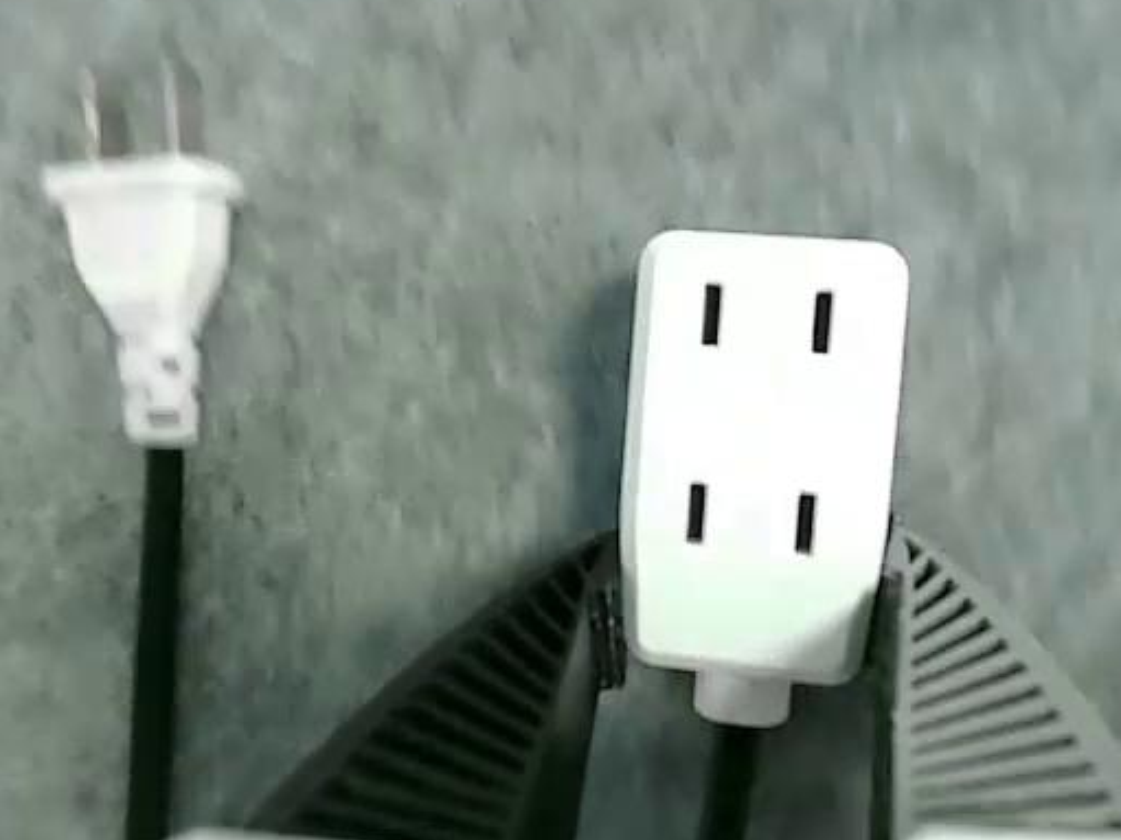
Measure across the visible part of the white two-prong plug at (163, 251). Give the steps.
Actual span ≈ 2.0 cm
Edges: (83, 279), (228, 230)
Span in the image = sqrt((228 - 83)^2 + (279 - 230)^2) = 153 px
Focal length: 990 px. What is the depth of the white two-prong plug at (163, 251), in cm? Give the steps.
Depth = focal length * actual span / span in the image = 990 * 2.0 / 153 = 12.9 cm
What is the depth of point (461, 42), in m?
0.133
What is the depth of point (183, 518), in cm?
14.2
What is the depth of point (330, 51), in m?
0.136
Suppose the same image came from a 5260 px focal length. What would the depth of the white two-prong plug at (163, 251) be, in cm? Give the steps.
Depth = focal length * actual span / span in the image = 5260 * 2.0 / 153 = 68.8 cm
